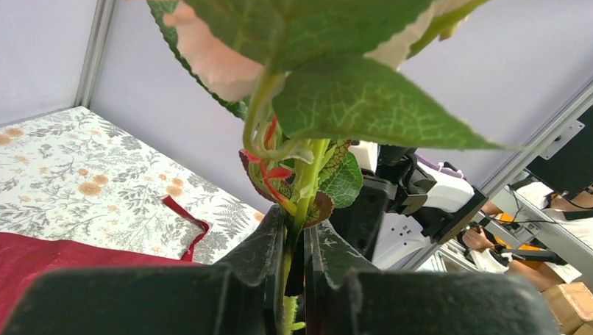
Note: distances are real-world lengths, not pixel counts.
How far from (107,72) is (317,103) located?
0.958 meters

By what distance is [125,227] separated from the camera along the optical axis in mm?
640

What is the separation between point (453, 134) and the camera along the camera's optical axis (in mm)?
69

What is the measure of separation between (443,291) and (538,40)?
0.837 meters

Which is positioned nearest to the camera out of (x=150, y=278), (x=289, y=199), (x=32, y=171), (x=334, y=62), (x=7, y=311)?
(x=150, y=278)

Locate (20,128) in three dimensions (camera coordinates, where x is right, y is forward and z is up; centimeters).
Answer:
(-61.1, 70.9, 8.7)

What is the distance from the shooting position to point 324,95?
0.075m

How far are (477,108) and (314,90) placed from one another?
77.6cm

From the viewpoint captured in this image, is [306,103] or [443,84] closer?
[306,103]

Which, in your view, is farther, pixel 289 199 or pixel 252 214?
pixel 252 214

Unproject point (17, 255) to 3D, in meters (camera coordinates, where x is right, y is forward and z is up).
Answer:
(-0.439, 0.499, -0.138)

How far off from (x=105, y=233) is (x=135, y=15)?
533 mm

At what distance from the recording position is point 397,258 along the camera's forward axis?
0.573m

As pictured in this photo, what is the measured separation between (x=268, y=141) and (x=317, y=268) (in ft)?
0.130

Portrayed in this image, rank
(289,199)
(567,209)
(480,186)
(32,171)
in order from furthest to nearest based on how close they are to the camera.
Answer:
(567,209), (480,186), (32,171), (289,199)

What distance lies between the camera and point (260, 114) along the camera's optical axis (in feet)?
0.275

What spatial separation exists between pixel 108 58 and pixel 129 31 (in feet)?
0.327

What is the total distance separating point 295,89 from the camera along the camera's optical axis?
0.077 m

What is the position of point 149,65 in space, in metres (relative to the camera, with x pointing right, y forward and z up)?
(-0.380, 0.827, 0.264)

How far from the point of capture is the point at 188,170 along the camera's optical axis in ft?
2.924

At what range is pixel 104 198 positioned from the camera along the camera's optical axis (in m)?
0.670

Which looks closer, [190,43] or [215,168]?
[190,43]

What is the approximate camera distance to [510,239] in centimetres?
89.1
